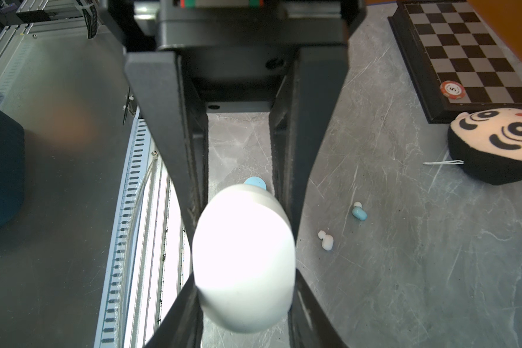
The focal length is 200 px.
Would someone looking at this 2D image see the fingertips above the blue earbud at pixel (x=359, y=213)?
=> no
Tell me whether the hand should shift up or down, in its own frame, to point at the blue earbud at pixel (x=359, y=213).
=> down
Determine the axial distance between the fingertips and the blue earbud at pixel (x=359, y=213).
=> roughly 0.183 metres
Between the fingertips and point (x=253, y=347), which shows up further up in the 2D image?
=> the fingertips
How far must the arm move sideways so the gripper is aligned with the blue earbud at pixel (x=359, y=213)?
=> right by 0.181 metres
